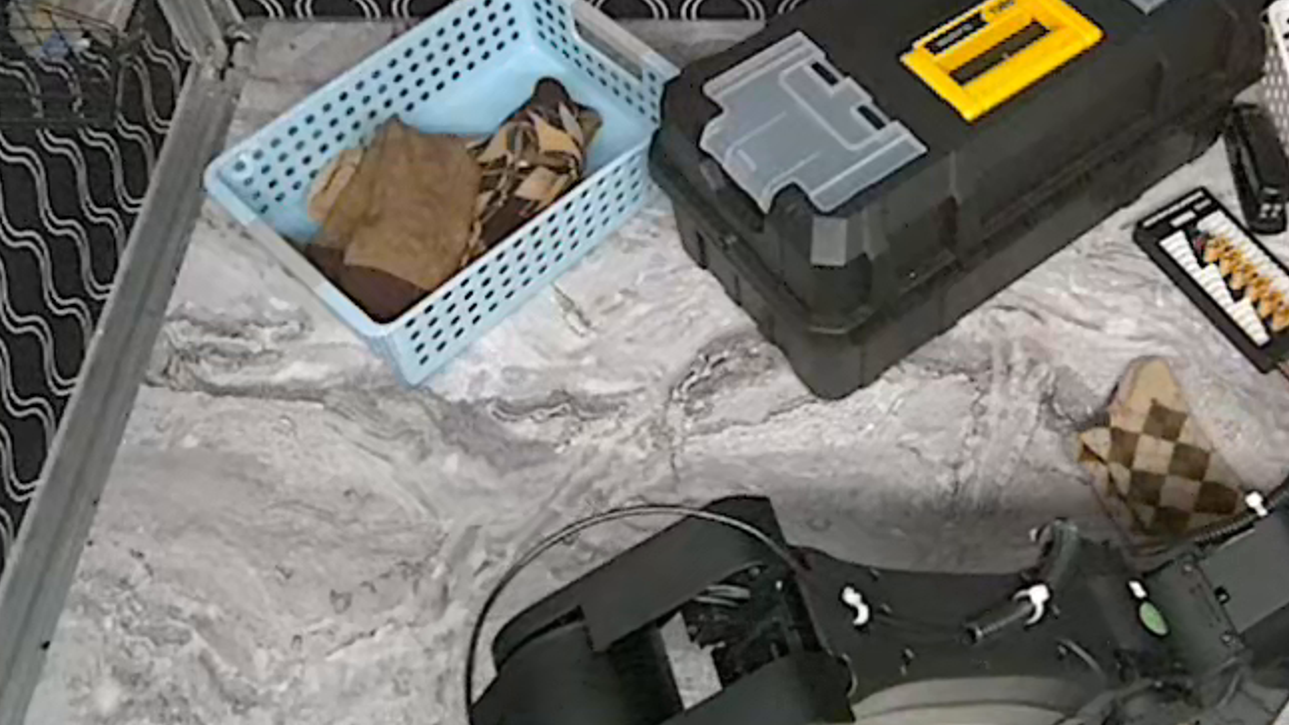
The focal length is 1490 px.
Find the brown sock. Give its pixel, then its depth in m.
(390, 214), 1.005 m
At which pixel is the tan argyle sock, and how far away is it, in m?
(541, 150), 1.060 m
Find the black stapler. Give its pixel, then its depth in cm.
(1258, 162), 110.2 cm
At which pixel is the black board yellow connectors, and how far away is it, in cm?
(1204, 246), 106.4 cm
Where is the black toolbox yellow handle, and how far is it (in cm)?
(809, 164), 90.9 cm
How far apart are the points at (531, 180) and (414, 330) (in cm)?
16.0
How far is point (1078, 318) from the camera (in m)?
1.052
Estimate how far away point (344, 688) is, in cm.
88.8
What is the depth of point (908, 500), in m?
0.966
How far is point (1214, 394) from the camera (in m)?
1.014
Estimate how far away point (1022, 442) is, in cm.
99.1
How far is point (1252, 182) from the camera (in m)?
1.089
